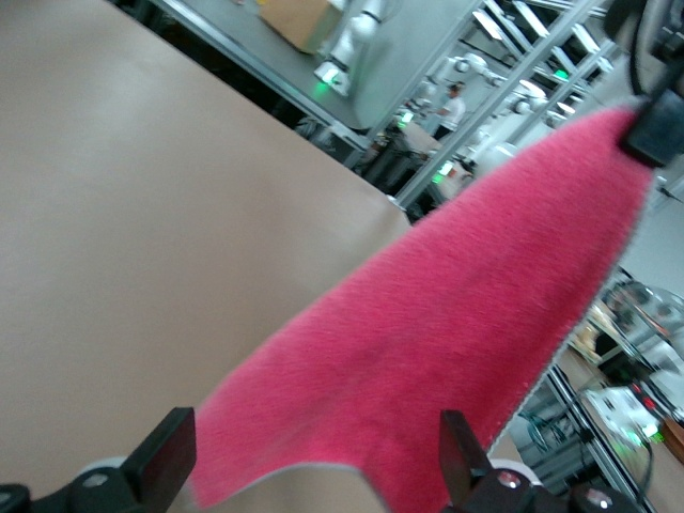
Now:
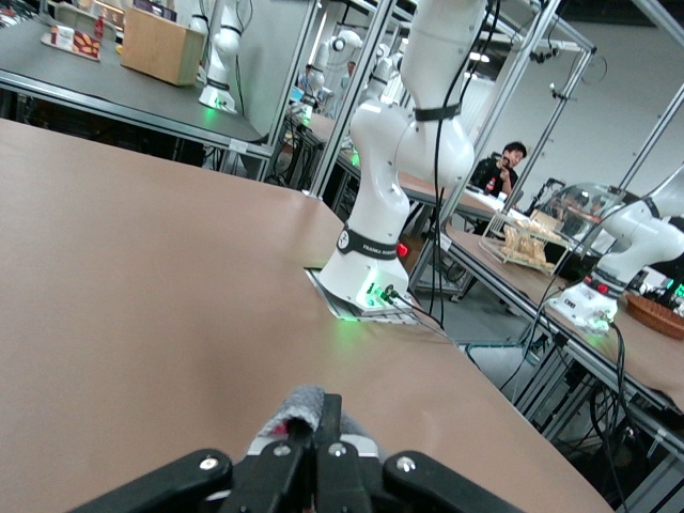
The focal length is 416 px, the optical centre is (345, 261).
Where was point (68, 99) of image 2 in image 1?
[206, 33]
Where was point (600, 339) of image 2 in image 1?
[627, 451]
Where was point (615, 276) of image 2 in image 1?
[666, 396]
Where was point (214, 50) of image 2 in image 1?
[347, 31]
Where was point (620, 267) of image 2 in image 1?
[675, 389]
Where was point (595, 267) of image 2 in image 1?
[648, 379]
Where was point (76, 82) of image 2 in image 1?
[218, 18]
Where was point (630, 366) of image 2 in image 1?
[652, 494]
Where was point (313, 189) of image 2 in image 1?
[398, 198]
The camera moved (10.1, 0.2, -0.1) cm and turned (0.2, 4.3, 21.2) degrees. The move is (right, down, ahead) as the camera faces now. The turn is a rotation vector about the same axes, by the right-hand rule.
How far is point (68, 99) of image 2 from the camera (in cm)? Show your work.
In image 1: (206, 33)
Lens distortion: small
With the camera's turn undone = (206, 33) rotated by (-0.2, -4.3, -21.2) degrees = (95, 100)
Disparity in x = 95 - 68 = 27 px
Pixels from centre = 95 - 345 = -250 px
Depth = (focal length * move right - pixels from centre * move ahead) / disparity = (416 * 10.1 - (-250) * (-0.1)) / 27 = (4201.6 - 25) / 27 = 4176.6 / 27 = 154.7 cm
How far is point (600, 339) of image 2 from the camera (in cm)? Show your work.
In image 1: (627, 451)
Lens distortion: small
With the camera's turn undone = (627, 451) rotated by (-0.2, -4.3, -21.2) degrees = (631, 339)
Disparity in x = 631 - 600 = 31 px
Pixels from centre = 631 - 345 = 286 px
Depth = (focal length * move right - pixels from centre * move ahead) / disparity = (416 * 10.1 - 286 * (-0.1)) / 31 = (4201.6 - (-28.6)) / 31 = 4230.2 / 31 = 136.5 cm
